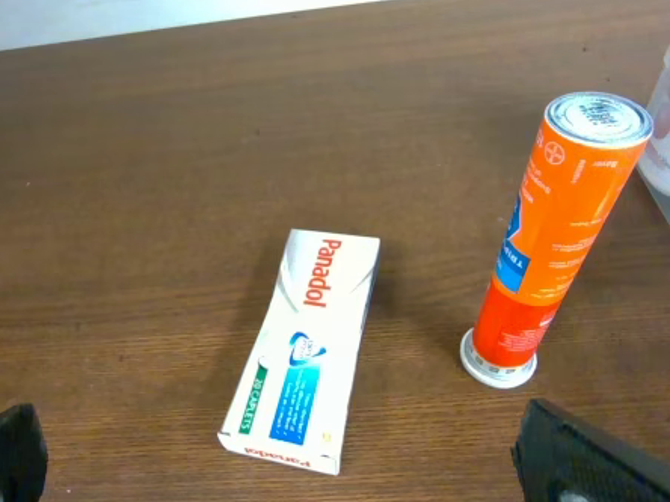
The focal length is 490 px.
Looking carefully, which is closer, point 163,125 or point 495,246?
point 495,246

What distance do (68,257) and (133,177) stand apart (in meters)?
0.085

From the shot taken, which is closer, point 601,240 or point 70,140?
point 601,240

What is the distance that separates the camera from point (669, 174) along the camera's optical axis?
12.05 inches

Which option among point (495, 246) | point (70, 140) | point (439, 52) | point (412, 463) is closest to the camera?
point (412, 463)

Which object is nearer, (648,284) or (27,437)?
(27,437)

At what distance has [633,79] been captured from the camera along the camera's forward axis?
417mm

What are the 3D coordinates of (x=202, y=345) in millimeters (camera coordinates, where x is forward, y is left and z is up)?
(259, 72, -51)

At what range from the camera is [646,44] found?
45.4 centimetres

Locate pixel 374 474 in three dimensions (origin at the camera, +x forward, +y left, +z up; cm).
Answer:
(21.3, -1.7, -9.6)

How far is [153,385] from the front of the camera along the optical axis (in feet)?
0.801

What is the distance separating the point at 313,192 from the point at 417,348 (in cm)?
13.8

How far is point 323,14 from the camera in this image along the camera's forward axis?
548 mm

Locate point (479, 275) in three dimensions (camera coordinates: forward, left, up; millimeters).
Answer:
(286, -81, -14)

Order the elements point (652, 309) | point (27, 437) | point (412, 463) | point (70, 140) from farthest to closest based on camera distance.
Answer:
1. point (70, 140)
2. point (652, 309)
3. point (412, 463)
4. point (27, 437)

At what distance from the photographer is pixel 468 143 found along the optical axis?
14.57 inches

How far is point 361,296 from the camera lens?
0.242 metres

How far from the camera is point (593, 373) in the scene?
0.797ft

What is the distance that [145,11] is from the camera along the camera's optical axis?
539mm

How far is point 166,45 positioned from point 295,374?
0.445 m

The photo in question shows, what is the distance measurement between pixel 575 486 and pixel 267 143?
0.339 meters

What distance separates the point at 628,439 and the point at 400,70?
0.341 metres

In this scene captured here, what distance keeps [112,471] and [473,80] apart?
15.54 inches
